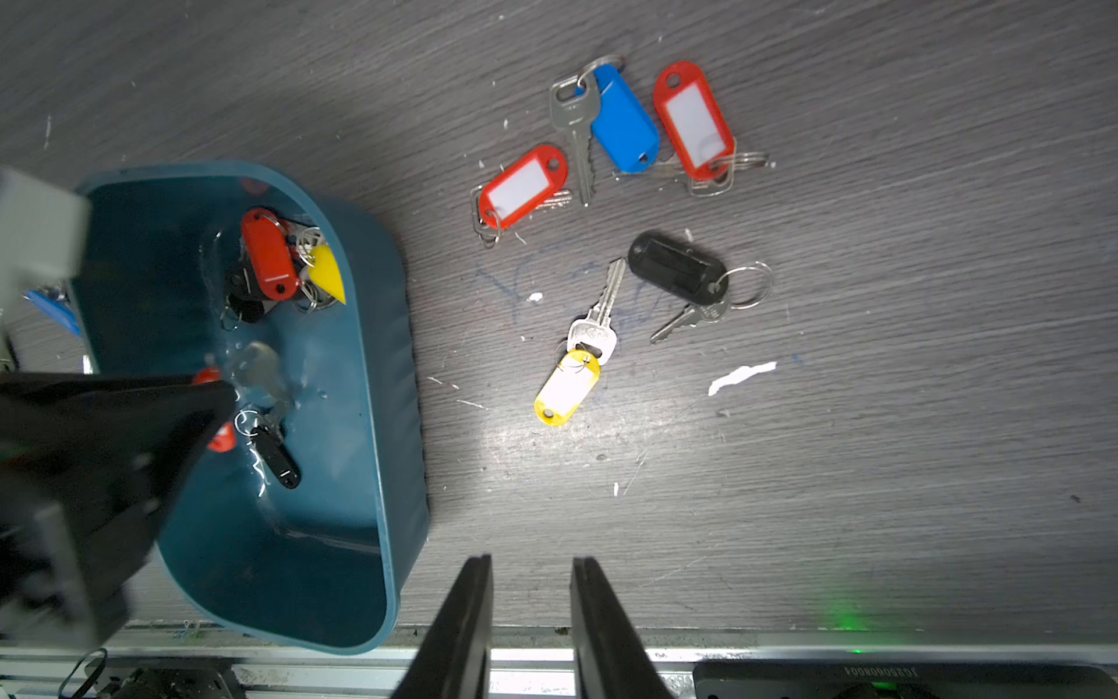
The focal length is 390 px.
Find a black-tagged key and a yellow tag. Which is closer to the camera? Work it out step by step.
Black-tagged key: at (665, 260), depth ~ 19.0 cm
Yellow tag: at (576, 374), depth ~ 21.4 cm
Comparison: 19.0 < 21.4
Answer: black-tagged key
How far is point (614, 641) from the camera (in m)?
0.07
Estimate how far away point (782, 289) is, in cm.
18.5
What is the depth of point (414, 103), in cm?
20.2
